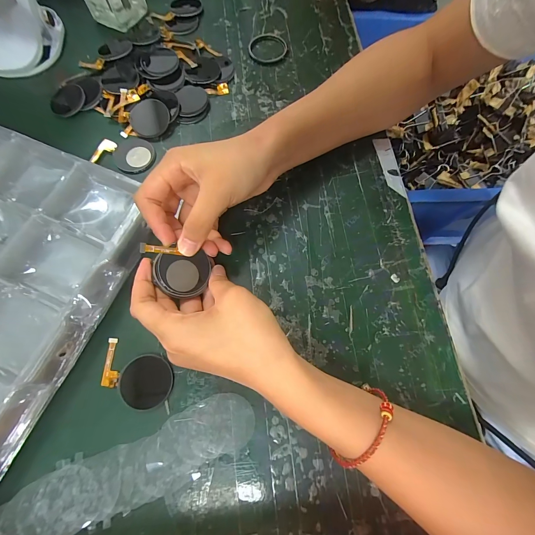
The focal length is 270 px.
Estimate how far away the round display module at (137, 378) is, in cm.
21.8
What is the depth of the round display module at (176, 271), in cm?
21.4
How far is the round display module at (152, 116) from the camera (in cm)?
28.9
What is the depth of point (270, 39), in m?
0.327
